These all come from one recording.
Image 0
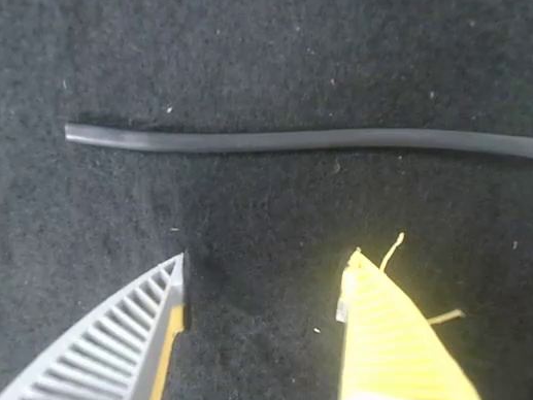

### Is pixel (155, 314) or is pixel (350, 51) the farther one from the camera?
Pixel (350, 51) lies farther out.

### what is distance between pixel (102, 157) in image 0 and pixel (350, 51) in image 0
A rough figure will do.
Roughly 69 mm.

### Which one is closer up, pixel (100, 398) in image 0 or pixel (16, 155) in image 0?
Pixel (100, 398) in image 0 sits closer.

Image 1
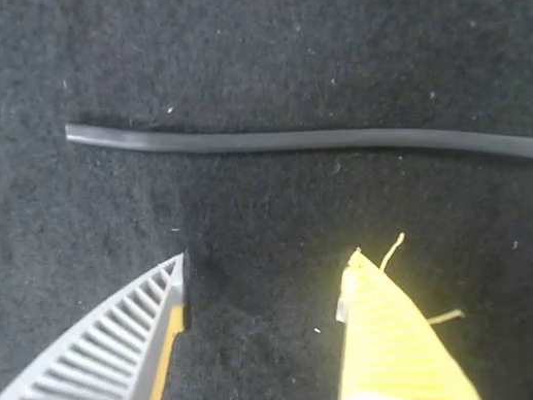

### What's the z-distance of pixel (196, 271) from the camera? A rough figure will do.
It's about 128 mm away.

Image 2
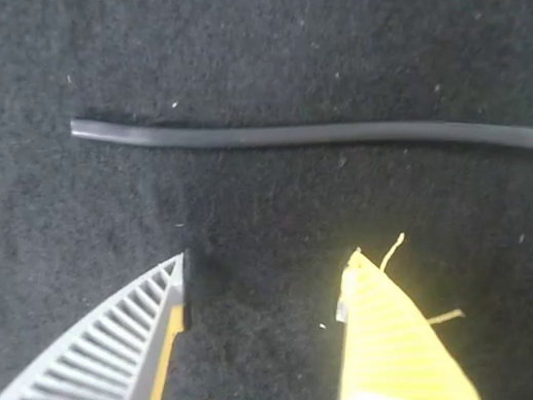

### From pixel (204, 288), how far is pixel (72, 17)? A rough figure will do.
I get 77 mm.

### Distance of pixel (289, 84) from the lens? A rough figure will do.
Pixel (289, 84) sits about 121 mm away.

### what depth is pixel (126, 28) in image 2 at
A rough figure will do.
It's 115 mm away.

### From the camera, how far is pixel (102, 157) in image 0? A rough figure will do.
Depth: 120 mm.

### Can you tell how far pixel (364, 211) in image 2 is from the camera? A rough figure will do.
Roughly 129 mm.

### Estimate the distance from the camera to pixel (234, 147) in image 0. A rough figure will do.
It's roughly 122 mm from the lens.

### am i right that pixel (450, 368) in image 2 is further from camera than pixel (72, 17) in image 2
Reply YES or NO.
NO

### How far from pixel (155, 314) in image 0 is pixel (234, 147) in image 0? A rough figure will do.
The distance is about 47 mm.

